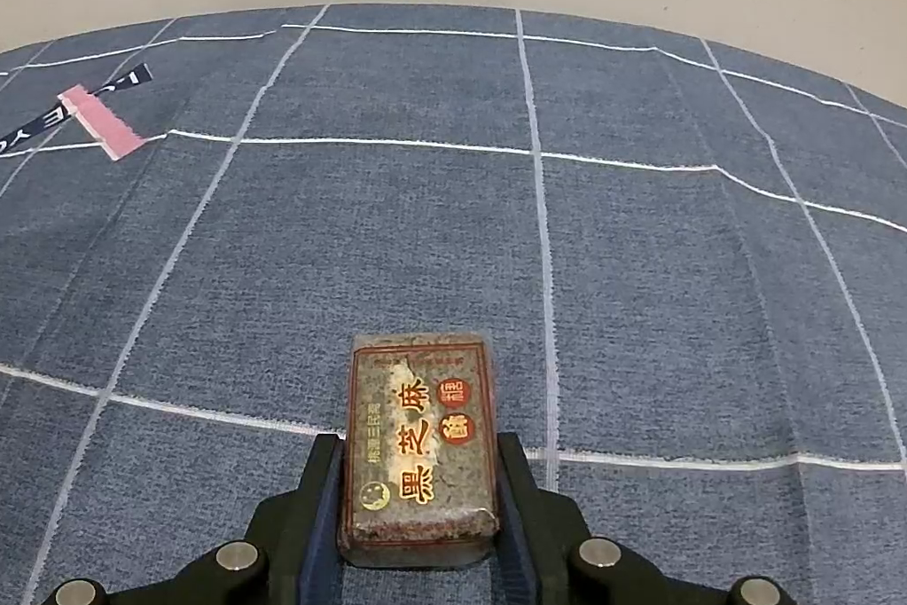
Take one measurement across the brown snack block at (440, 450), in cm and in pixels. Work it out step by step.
True size ≈ 3.0 cm
Edge pixels: (347, 450), (494, 450)
Size in pixels = 494 − 347 = 147 px
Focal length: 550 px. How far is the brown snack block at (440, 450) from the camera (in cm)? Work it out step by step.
Depth = focal length × true size ÷ size in pixels = 550 × 3.0 ÷ 147 = 11.2 cm
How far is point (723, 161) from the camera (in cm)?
20.7
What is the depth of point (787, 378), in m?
0.14
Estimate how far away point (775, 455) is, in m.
0.12
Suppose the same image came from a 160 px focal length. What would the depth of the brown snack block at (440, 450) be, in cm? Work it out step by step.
Depth = focal length × true size ÷ size in pixels = 160 × 3.0 ÷ 147 = 3.3 cm
